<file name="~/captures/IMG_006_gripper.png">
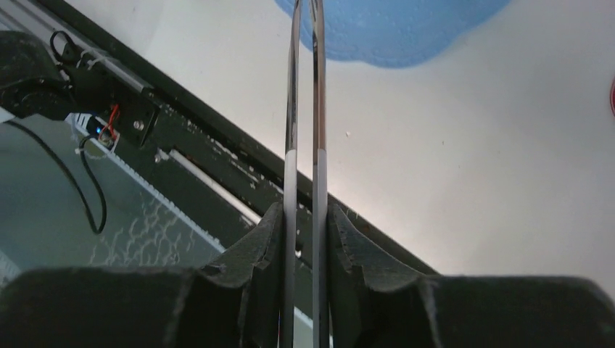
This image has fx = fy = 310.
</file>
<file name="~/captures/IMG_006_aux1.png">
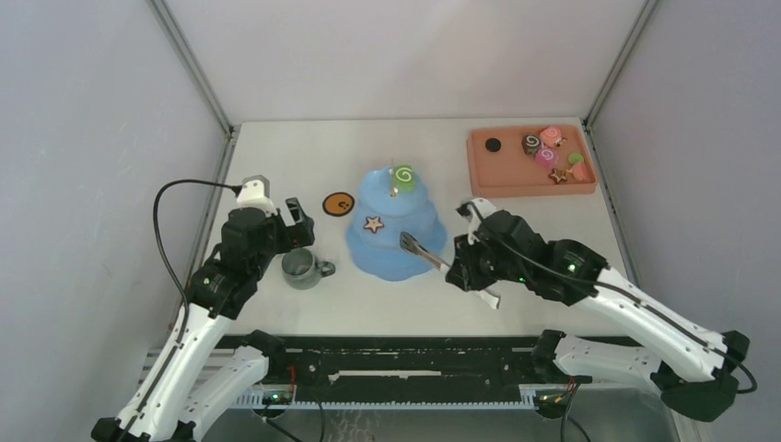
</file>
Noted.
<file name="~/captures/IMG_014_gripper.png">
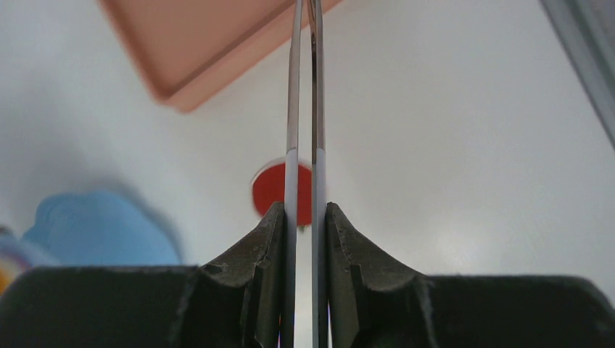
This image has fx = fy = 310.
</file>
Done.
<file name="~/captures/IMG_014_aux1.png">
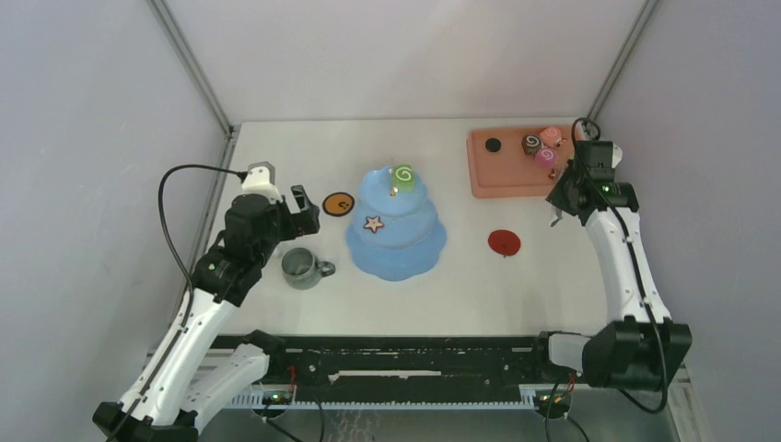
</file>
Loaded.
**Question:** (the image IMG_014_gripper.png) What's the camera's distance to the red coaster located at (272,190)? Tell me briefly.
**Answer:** The camera is 35.6 cm from the red coaster located at (272,190).

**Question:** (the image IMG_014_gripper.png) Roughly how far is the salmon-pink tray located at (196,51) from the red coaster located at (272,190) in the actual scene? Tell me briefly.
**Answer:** ~17.2 cm

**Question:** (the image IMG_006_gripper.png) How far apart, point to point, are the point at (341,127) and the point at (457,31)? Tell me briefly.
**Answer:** My estimate is 14.7 cm.

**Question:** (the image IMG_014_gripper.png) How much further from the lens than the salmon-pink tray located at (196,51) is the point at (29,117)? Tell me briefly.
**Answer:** It's 8.2 cm farther away.

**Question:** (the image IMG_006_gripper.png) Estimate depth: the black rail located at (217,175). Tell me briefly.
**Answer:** Close to 41.9 cm.

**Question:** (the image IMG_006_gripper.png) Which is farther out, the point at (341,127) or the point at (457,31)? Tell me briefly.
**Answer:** It would be the point at (341,127).

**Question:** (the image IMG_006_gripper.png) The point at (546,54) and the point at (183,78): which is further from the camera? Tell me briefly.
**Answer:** I'd go with the point at (183,78).

